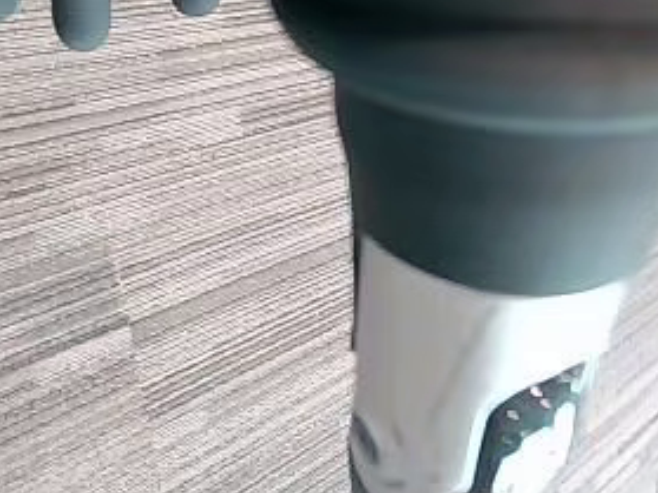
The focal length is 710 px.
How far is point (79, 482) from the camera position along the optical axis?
2.210ft

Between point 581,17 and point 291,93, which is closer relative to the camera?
point 581,17

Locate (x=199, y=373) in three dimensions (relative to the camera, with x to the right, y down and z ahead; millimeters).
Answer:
(-140, 134, 762)

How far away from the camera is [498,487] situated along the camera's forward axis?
0.313ft

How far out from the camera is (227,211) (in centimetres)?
77.0

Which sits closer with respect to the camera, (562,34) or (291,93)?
(562,34)

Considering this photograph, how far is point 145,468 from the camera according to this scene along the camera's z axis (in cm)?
72.5

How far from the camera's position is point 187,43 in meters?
0.715

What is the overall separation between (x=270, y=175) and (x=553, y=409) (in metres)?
0.735

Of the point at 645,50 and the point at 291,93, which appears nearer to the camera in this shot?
the point at 645,50

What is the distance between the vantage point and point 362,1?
0.065 m

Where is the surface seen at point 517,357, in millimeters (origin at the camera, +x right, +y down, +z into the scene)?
(18, 11, 78)

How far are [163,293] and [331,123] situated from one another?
0.990 ft

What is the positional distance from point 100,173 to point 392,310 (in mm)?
624

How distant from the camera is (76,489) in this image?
26.47 inches

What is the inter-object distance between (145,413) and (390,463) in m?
0.665

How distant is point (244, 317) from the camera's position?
0.799 metres

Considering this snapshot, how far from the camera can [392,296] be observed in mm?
81

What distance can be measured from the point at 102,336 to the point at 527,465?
2.082 feet

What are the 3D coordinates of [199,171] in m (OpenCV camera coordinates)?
(-0.138, -0.080, 0.740)
